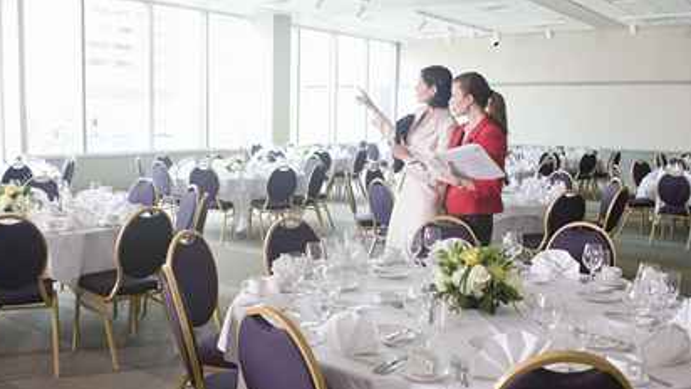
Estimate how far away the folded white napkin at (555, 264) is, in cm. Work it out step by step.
Opposite edges: (528, 269), (580, 265)
Actual size ≈ 25.8 cm
Size in the image = √((580 - 528)² + (269 - 265)²) = 52 px
Focal length ≈ 720 px
Distance = focal length × actual size / size in the image = 720 × 25.8 / 52 = 357.2 cm
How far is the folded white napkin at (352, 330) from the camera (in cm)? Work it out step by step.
Opposite edges: (325, 333), (378, 333)
Actual size ≈ 18.1 cm
Size in the image = 378 - 325 = 53 px
Distance = focal length × actual size / size in the image = 720 × 18.1 / 53 = 245.9 cm
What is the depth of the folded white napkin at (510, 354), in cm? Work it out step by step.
Opposite edges: (471, 376), (534, 333)
Actual size ≈ 24.1 cm
Size in the image = √((534 - 471)² + (376 - 333)²) = 76 px
Distance = focal length × actual size / size in the image = 720 × 24.1 / 76 = 228.3 cm
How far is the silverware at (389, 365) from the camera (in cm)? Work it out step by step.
Opposite edges: (373, 372), (406, 357)
Actual size ≈ 11.8 cm
Size in the image = √((406 - 373)² + (372 - 357)²) = 36 px
Distance = focal length × actual size / size in the image = 720 × 11.8 / 36 = 236.0 cm
